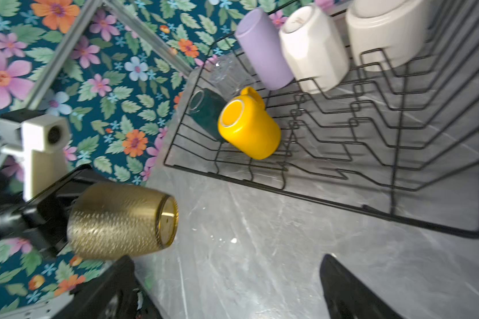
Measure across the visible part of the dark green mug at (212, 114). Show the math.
True size ≈ 7.4 cm
Endpoints: (201, 128), (225, 101)
Size in pixels = sqrt((225 - 201)^2 + (128 - 101)^2) = 36 px
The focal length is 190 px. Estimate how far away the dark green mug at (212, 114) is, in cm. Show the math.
Depth = focal length * true size / size in pixels = 190 * 7.4 / 36 = 39.1 cm
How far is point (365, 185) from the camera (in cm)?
26.9
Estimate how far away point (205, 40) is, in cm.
67.7
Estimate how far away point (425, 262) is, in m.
0.208
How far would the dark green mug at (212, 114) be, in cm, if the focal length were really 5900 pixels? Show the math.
Depth = focal length * true size / size in pixels = 5900 * 7.4 / 36 = 1212.8 cm
